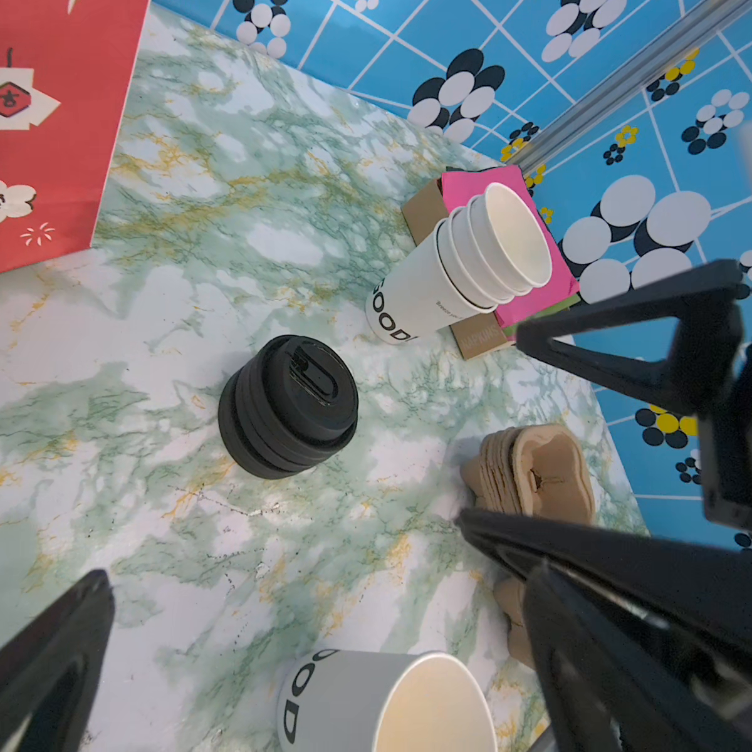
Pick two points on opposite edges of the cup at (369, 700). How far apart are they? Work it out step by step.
Physical size: about 12.5 cm
Edge pixels: (277, 700), (485, 700)
Apparent size = 485 - 277 = 208 px
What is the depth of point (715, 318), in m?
0.16
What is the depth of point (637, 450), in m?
0.69
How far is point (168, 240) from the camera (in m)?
0.34
